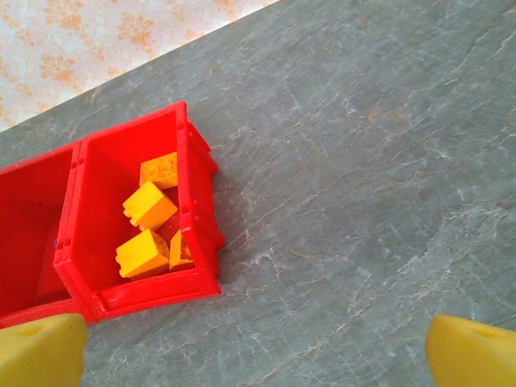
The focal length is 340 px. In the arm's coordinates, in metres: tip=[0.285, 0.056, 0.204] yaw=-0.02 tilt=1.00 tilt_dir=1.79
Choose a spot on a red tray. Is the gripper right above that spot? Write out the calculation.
Red tray: pixel (52, 224)
Where the gripper would land: (345, 368)
Error right in the picture: about -0.336 m
Error up in the picture: about 0.168 m
Picture right, in the arm's axes = (cos(yaw), sin(yaw)) = (cos(-0.02), sin(-0.02)) = (1.000, -0.020)
Picture up, in the arm's axes = (-sin(yaw), cos(yaw)) = (0.020, 1.000)
Move = error right * picture right + error up * picture up = -0.336 * (1.000, -0.020) + 0.168 * (0.020, 1.000) = (-0.333, 0.175) m
Target = tip + move = (0.285, 0.056) + (-0.333, 0.175) = (-0.048, 0.231) m
Length of the move = sqrt((-0.333)^2 + 0.175^2) = 0.376 m
Lined up (within 0.02 m)? 0.376 >= 0.02, so no
